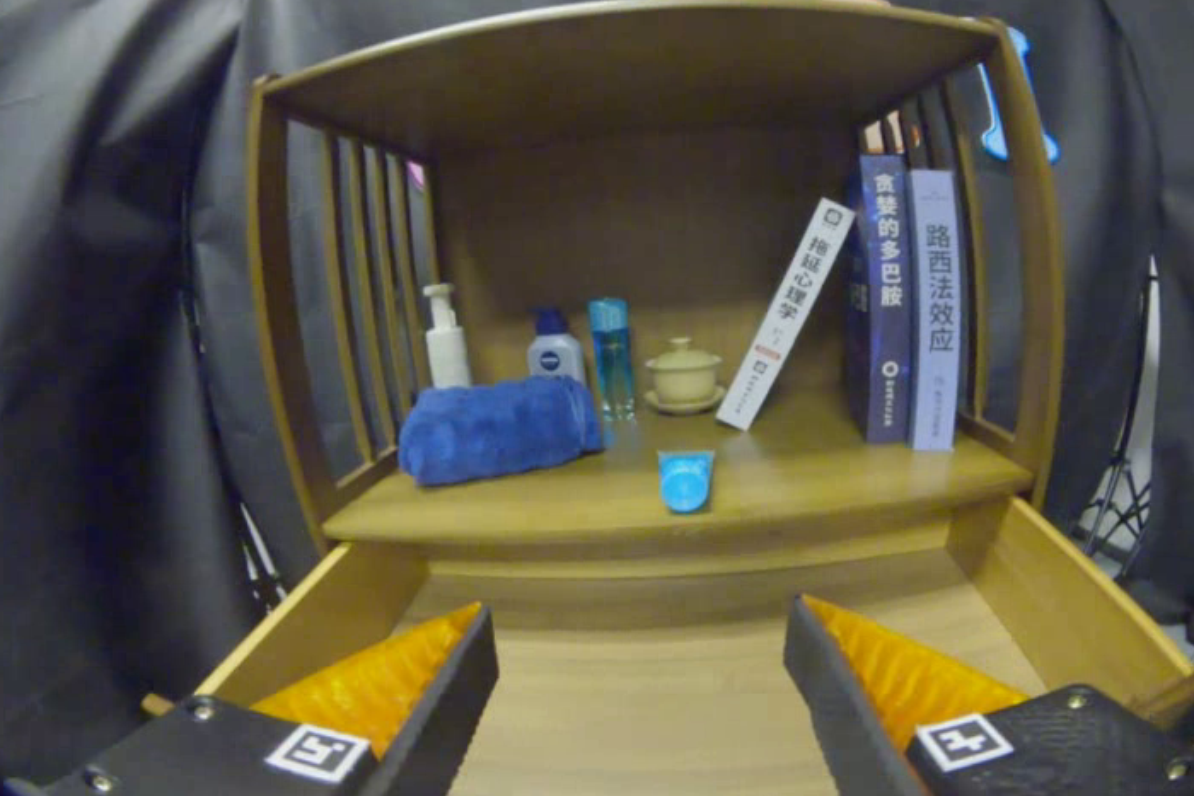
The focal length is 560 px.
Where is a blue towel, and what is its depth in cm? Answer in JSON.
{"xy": [521, 425], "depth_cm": 46.0}
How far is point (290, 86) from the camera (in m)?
0.29
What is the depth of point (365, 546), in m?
0.40
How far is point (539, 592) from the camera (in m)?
0.47
